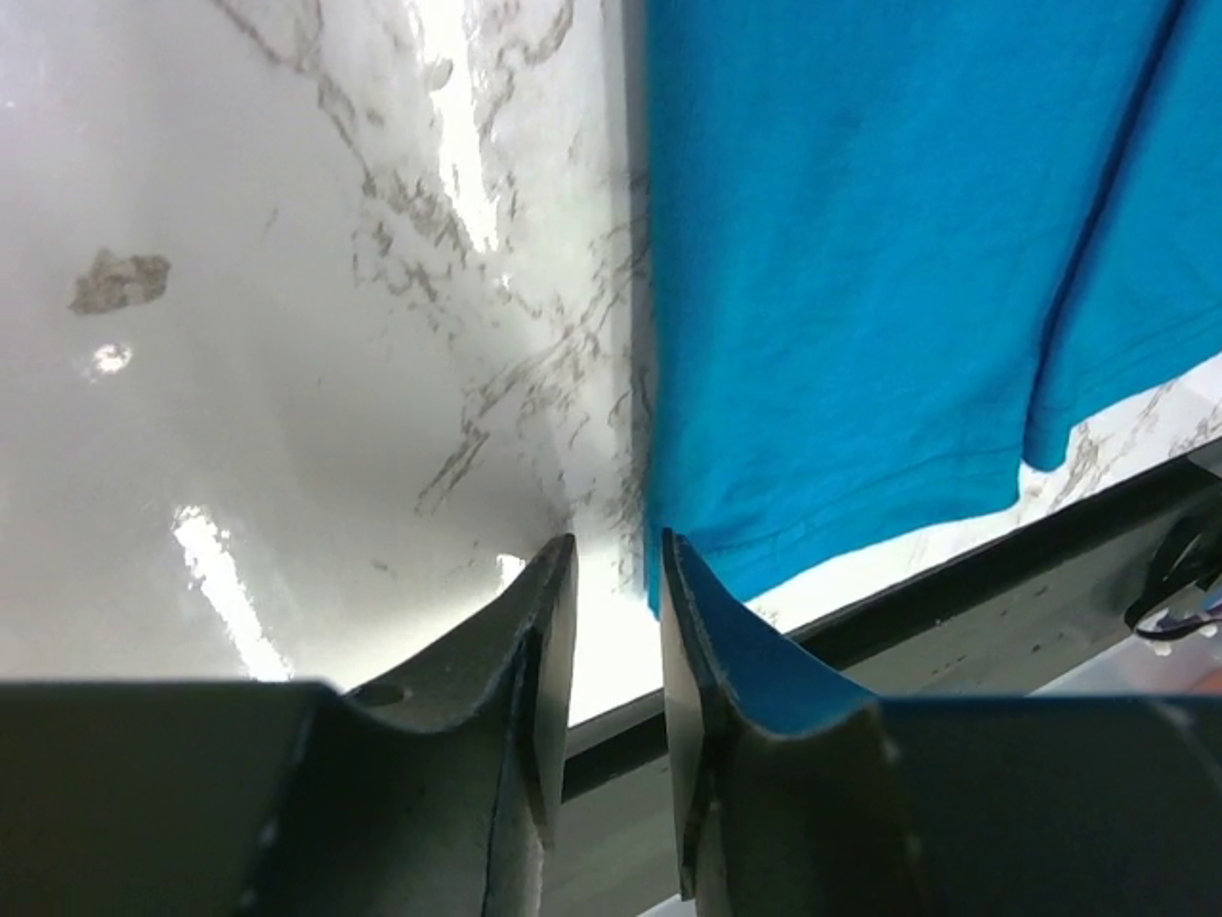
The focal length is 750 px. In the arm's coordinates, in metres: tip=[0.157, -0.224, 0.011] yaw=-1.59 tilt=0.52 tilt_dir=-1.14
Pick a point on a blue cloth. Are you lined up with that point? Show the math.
Blue cloth: at (923, 205)
Going straight down, the gripper lands at: (599, 536)
Offset right in the image ≈ 0.058 m
Offset up in the image ≈ 0.062 m
Image right, in the arm's axes = (cos(yaw), sin(yaw)) = (cos(-1.59), sin(-1.59)) = (-0.019, -1.000)
Image up, in the arm's axes = (-sin(yaw), cos(yaw)) = (1.000, -0.019)
Move = offset right * image right + offset up * image up = 0.058 * (-0.019, -1.000) + 0.062 * (1.000, -0.019) = (0.061, -0.059) m
Goal = tip + move = (0.157, -0.224) + (0.061, -0.059) = (0.218, -0.283) m
Distance to move = sqrt(0.061^2 + (-0.059)^2) = 0.085 m
Lined up (within 0.02 m)? 0.085 >= 0.02, so no
